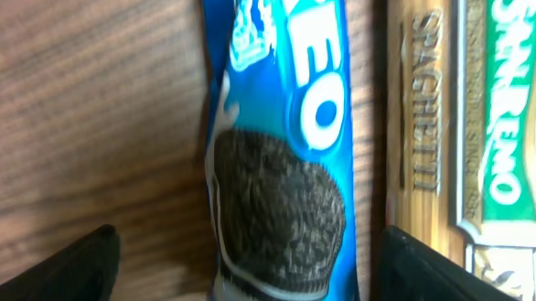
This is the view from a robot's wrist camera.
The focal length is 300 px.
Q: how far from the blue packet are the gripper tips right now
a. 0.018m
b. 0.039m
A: b
